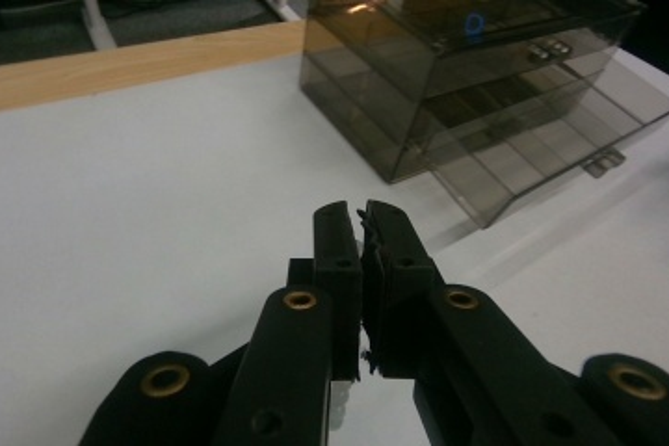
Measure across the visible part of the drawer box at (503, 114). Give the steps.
Physical size ≈ 28.3 cm
Edges: (324, 114), (668, 114)
Size in pixels = 668 - 324 = 344 px
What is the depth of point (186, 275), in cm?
22.8
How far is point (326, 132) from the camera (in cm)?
32.2
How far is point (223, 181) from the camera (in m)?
0.275
